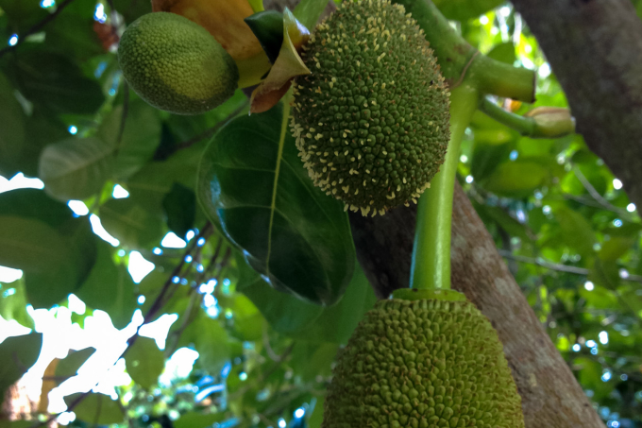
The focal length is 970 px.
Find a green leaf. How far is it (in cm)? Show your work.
Location: (277, 210)
Endpoints: (223, 128), (336, 299)
Span in the image = √((336 - 223)² + (299 - 128)²) = 205 px
Physical span ≈ 11.1 cm
Depth = focal length · physical span / span in the image = 970 · 11.1 / 205 = 52.5 cm
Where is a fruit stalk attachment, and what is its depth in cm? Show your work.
Location: (441, 202)
Endpoints: (424, 287), (466, 84)
Span in the image = √((466 - 424)² + (287 - 84)²) = 207 px
Physical span ≈ 9.7 cm
Depth = focal length · physical span / span in the image = 970 · 9.7 / 207 = 45.5 cm
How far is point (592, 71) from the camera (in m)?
0.71
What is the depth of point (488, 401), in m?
0.42
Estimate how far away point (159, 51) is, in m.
0.38
